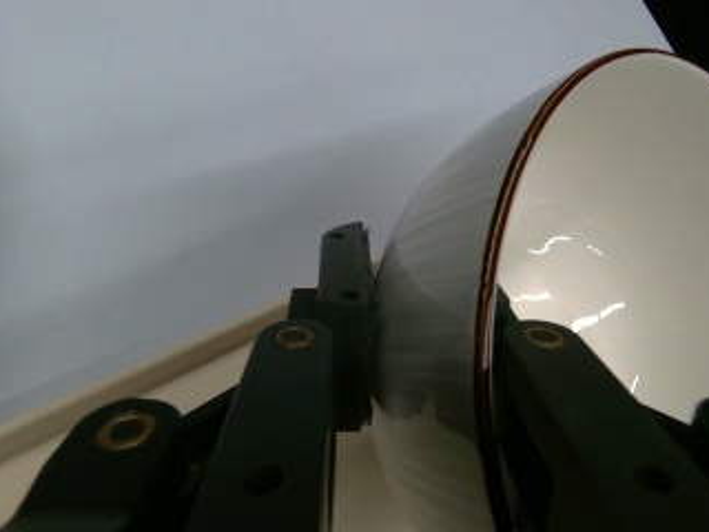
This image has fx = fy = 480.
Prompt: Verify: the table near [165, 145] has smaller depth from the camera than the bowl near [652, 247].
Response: Yes

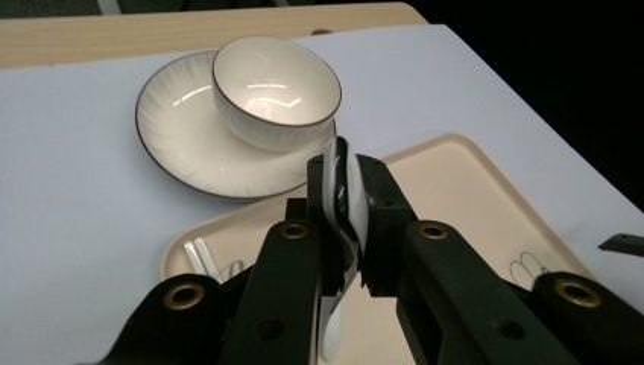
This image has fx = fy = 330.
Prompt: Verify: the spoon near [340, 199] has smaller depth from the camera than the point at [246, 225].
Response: Yes

